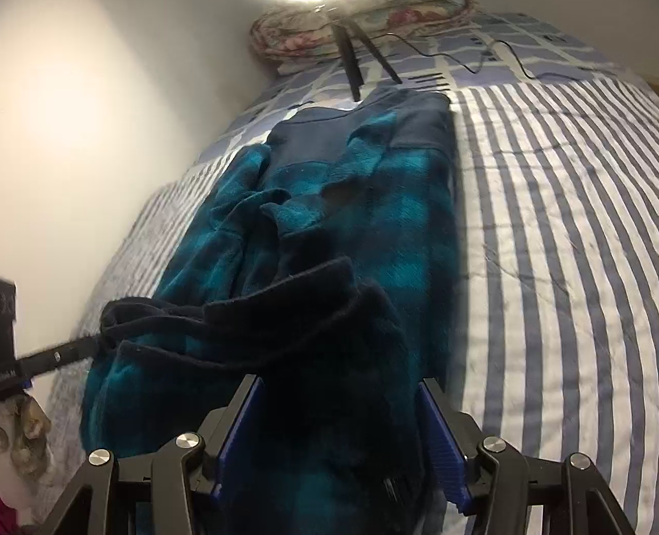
Q: Can you tell how far the spot at (490, 298) is from the camera?
A: Around 6.1 in.
Q: Is the spot at (111, 117) further away from the camera than the spot at (257, 364)?
A: yep
Q: What is the depth value of the spot at (251, 62)?
A: Around 34.5 in.
Q: Camera-to-spot at (428, 83) range?
A: Roughly 17.0 in.
Q: How far from the camera would you say the spot at (503, 229) is?
A: Its depth is about 7.1 in.
